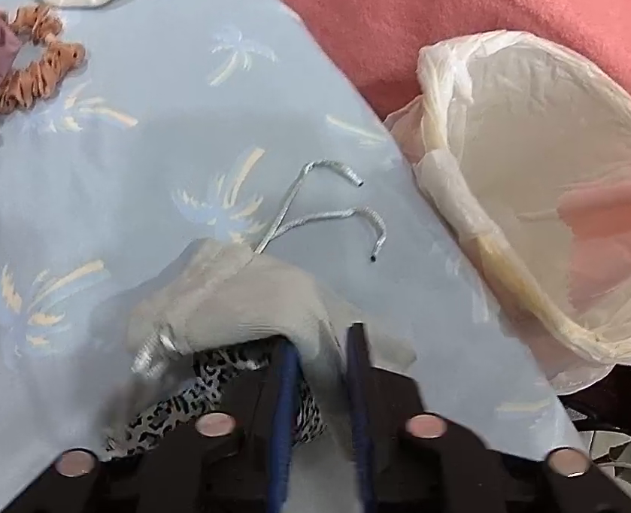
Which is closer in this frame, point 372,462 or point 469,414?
point 372,462

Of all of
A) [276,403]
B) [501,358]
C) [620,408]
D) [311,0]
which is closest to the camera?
[276,403]

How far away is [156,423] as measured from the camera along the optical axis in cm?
13.4

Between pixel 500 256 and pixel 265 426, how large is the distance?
154 millimetres

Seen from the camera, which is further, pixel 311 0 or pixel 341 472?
pixel 311 0

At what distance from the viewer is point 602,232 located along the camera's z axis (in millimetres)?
155

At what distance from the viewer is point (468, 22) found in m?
0.35

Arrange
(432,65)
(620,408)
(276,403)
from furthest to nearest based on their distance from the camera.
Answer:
(620,408), (432,65), (276,403)

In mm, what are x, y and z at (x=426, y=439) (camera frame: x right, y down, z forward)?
(20, 34, 78)

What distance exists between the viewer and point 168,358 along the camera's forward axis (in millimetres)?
149

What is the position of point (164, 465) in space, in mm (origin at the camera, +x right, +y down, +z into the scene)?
(-26, 36, 71)

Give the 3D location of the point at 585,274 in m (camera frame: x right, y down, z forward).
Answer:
(0.110, 0.009, 0.167)

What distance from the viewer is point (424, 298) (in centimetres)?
20.1

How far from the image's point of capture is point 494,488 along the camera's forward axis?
0.06 meters

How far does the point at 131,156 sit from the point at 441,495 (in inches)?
7.37

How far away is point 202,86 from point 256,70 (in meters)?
0.03

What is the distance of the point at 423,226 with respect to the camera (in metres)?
0.22

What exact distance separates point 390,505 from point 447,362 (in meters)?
0.13

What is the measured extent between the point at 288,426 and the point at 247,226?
4.75 inches

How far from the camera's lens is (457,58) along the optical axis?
10.26 inches

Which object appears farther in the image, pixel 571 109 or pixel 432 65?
pixel 571 109

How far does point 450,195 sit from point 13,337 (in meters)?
0.20

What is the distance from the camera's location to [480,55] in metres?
0.28
